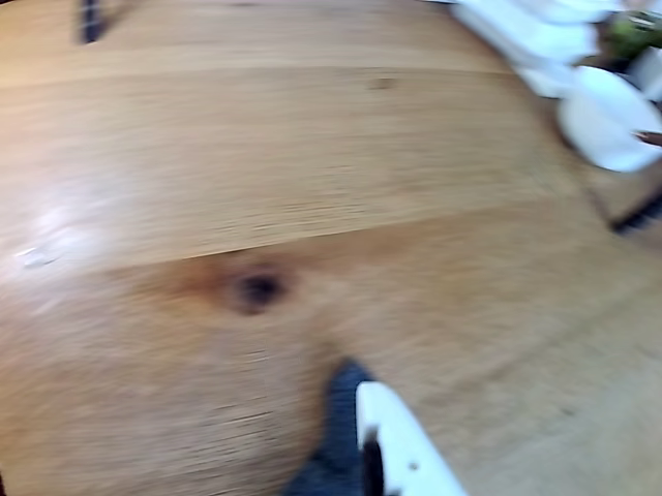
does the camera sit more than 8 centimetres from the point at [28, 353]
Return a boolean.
true
